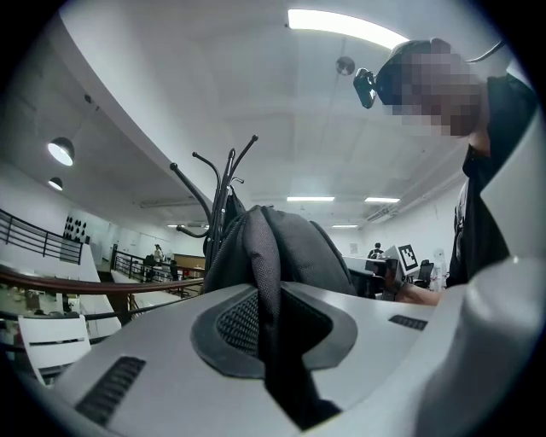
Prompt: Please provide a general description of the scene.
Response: The photo shows a bright indoor space with white walls and a high white ceiling fitted with several lights. A dark fabric item rests in the centre beyond a pale surface with dark textured patches, and a black stand with curved arms rises behind it. A person in dark clothing with head-mounted equipment and a blurred face is at the right, while railings and a white chair are visible at the left.

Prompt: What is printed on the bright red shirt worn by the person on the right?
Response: The shirt worn by the person on the right is dark rather than bright red.

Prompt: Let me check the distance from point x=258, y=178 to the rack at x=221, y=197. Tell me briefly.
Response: Around 3383 millimeters.

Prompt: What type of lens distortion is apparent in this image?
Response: Wide-angle fisheye distortion

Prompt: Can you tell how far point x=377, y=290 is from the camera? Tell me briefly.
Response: It's 170 millimeters away.

